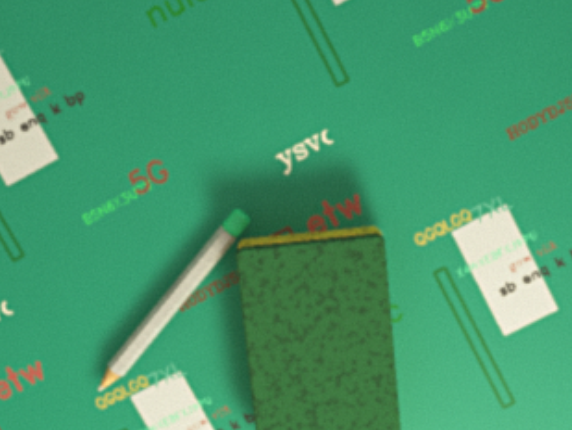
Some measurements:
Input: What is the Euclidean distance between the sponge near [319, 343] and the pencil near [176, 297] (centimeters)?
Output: about 6.6 cm
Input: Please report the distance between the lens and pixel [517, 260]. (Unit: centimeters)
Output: about 40.9 cm
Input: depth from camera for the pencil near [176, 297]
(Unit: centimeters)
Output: about 40.4 cm
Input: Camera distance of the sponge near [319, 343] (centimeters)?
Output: about 39.0 cm
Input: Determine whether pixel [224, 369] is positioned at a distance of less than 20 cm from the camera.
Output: no
